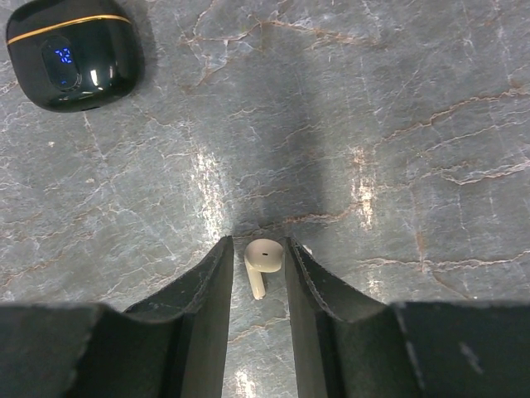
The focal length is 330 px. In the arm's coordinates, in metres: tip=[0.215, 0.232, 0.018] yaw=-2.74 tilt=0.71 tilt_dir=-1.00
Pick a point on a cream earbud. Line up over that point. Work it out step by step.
Cream earbud: at (263, 253)
Going straight down, the gripper lands at: (259, 243)
Offset right in the image ≈ 0.003 m
Offset up in the image ≈ -0.003 m
Image right, in the arm's axes = (cos(yaw), sin(yaw)) = (cos(-2.74), sin(-2.74)) = (-0.920, -0.391)
Image up, in the arm's axes = (-sin(yaw), cos(yaw)) = (0.391, -0.920)
Move = offset right × image right + offset up × image up = 0.003 × (-0.920, -0.391) + (-0.003) × (0.391, -0.920) = (-0.004, 0.002) m
Target = tip + move = (0.215, 0.232) + (-0.004, 0.002) = (0.211, 0.234) m
Length of the move = √((-0.004)² + 0.002²) = 0.004 m
Lined up to begin with (within 0.02 m)? 0.004 < 0.02, so yes
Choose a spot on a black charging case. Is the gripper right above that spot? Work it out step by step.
Black charging case: at (74, 50)
Going straight down, the gripper lands at: (259, 243)
Offset right in the image ≈ -0.070 m
Offset up in the image ≈ 0.084 m
Image right, in the arm's axes = (cos(yaw), sin(yaw)) = (cos(-2.74), sin(-2.74)) = (-0.920, -0.391)
Image up, in the arm's axes = (-sin(yaw), cos(yaw)) = (0.391, -0.920)
Move = offset right × image right + offset up × image up = -0.070 × (-0.920, -0.391) + 0.084 × (0.391, -0.920) = (0.097, -0.050) m
Target = tip + move = (0.215, 0.232) + (0.097, -0.050) = (0.312, 0.182) m
Length of the move = √(0.097² + (-0.050)²) = 0.109 m
Lined up (within 0.02 m)? 0.109 ≥ 0.02, so no
